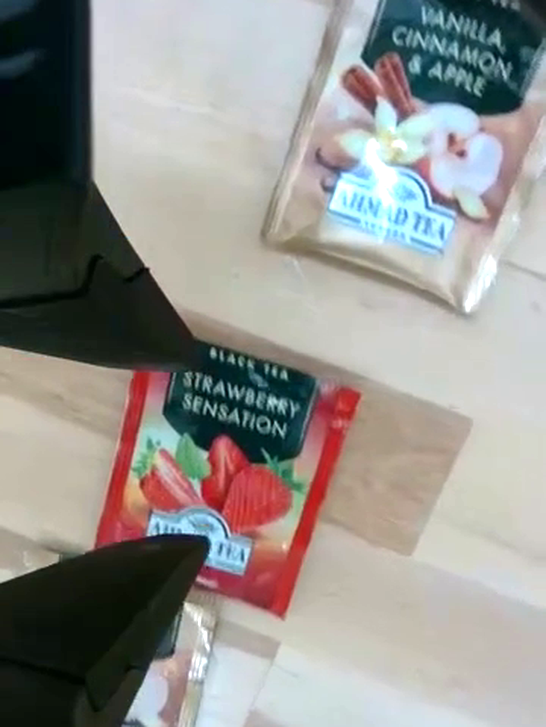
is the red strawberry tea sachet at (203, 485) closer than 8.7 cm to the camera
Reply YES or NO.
NO
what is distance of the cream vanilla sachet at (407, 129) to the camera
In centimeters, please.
Somewhere near 13.3 cm.
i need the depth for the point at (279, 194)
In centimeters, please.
About 13.9 cm from the camera.
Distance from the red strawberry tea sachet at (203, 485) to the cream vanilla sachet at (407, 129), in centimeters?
Straight line: 11.2 cm.
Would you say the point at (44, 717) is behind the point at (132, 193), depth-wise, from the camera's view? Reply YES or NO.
NO
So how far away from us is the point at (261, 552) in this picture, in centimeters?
Around 14.6 cm.
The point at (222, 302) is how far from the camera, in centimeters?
I'd estimate 14.5 cm.
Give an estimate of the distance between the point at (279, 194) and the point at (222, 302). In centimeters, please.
Somewhere around 3.3 cm.
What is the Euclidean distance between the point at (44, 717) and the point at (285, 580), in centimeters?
My estimate is 10.7 cm.
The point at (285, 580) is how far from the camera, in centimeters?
I'd estimate 14.7 cm.
